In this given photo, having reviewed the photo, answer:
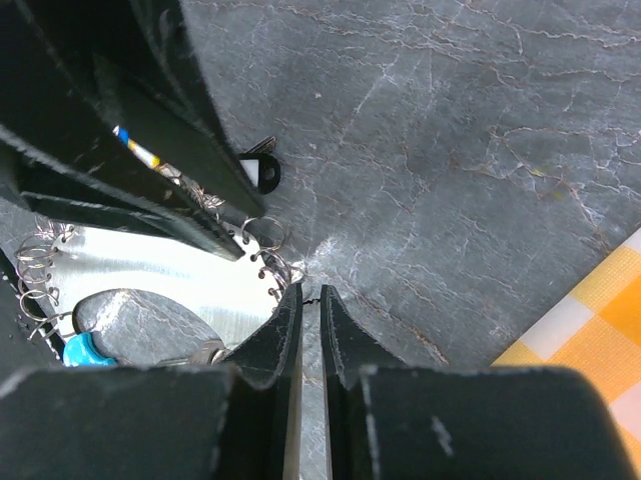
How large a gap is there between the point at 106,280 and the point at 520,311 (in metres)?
0.226

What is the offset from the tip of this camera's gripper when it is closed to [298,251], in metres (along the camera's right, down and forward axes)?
(-0.008, -0.015, 0.047)

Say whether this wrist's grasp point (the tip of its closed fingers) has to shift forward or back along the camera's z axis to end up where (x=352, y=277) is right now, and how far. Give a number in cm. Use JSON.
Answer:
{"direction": "forward", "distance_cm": 3.7}

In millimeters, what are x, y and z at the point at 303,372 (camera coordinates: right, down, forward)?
(-7, 64, 191)

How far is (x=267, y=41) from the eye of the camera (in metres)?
0.209

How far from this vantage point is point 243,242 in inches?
8.00

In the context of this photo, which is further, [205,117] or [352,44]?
[352,44]

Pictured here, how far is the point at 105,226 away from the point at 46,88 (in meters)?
0.080

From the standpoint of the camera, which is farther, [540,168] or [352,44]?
[352,44]

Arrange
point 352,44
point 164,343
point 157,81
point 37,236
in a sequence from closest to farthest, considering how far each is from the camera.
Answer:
point 157,81
point 352,44
point 164,343
point 37,236

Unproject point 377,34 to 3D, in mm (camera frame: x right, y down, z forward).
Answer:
(28, -100, 188)

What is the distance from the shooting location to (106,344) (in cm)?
23.5

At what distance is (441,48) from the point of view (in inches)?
6.98

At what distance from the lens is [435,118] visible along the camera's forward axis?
177 millimetres

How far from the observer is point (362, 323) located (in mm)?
183

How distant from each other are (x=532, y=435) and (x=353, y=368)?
49mm

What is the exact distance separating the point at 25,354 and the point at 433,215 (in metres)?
0.273

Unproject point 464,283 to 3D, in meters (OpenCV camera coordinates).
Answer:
(0.063, 0.018, 0.169)

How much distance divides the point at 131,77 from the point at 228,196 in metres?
0.062

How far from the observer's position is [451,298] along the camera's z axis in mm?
170

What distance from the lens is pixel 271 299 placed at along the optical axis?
193mm

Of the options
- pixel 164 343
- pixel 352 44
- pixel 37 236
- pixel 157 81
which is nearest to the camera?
pixel 157 81

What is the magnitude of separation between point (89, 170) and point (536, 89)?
6.68 inches

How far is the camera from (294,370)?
0.259 ft

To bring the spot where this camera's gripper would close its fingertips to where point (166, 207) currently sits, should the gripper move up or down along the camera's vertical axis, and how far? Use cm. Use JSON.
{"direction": "up", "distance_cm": 3.2}

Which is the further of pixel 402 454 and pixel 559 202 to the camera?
pixel 559 202

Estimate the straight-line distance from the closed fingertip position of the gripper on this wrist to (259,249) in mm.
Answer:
58
